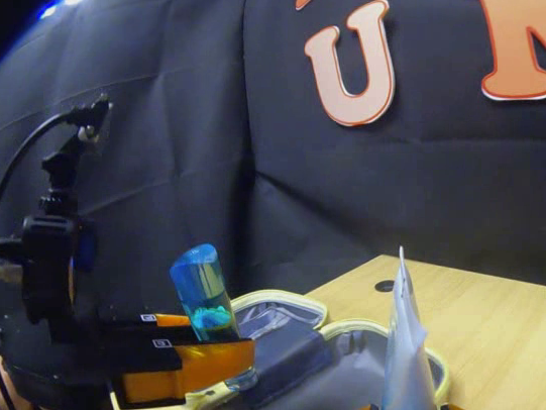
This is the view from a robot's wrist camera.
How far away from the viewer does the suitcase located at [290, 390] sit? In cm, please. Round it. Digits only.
37
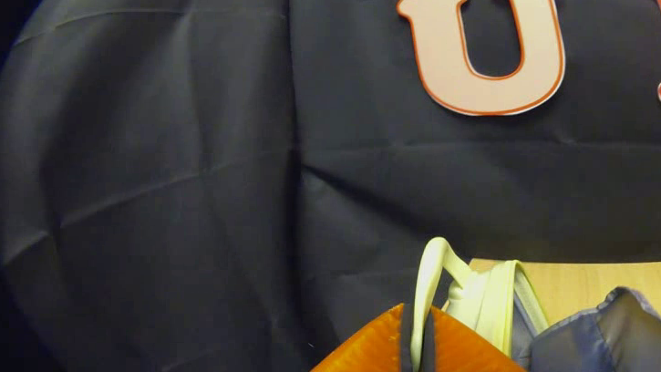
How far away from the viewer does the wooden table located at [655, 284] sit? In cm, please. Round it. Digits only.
28
